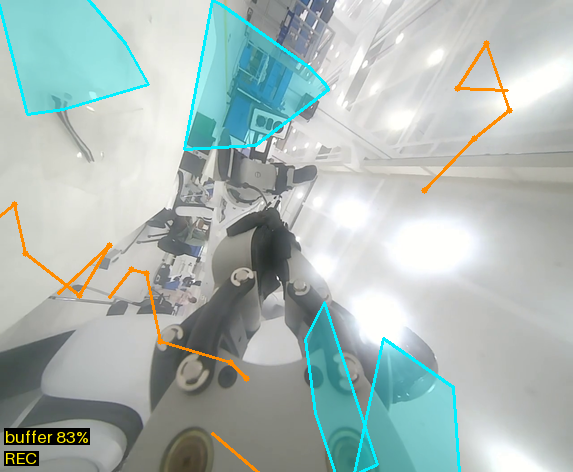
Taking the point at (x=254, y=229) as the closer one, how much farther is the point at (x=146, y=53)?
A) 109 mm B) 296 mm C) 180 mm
C
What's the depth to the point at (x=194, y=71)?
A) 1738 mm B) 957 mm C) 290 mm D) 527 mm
D
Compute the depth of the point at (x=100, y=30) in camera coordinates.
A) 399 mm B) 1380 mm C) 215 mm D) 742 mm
C
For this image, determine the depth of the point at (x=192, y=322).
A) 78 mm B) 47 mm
A
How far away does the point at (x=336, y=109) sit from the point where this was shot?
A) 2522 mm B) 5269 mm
B
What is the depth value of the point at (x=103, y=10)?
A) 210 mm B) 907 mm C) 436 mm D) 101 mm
A
